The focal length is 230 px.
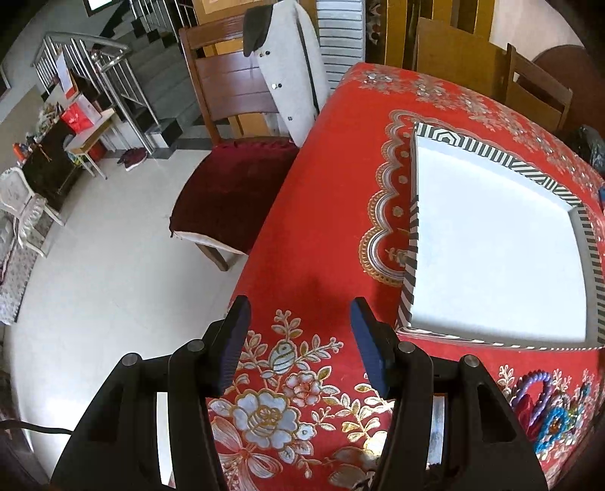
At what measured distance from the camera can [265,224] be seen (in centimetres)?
22.3

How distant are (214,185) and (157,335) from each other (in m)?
0.76

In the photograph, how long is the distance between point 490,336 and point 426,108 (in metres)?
0.34

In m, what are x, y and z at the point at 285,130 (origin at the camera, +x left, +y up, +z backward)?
(0.056, 0.464, -0.840)

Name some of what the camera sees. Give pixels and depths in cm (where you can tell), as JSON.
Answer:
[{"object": "wooden chair", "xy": [235, 162], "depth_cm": 73.0}, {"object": "pale jacket", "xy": [295, 76], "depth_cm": 57.8}, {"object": "shallow box", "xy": [410, 264], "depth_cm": 16.4}, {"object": "jewelry", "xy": [548, 408]}]

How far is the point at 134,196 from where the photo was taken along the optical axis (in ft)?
4.51

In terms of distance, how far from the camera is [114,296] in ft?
3.30

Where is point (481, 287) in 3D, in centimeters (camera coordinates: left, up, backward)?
(-16.0, -3.6, -15.8)

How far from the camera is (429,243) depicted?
0.18 metres

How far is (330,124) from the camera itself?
0.912 feet

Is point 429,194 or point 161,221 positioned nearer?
point 429,194

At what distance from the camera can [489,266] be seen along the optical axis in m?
0.17

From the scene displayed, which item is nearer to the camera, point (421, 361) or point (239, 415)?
point (421, 361)

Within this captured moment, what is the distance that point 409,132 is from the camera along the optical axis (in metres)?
0.26

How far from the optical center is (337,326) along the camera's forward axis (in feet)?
0.54

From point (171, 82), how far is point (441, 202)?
2.34 metres

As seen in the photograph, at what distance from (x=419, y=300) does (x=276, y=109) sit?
75.8cm

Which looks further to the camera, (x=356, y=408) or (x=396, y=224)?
(x=396, y=224)
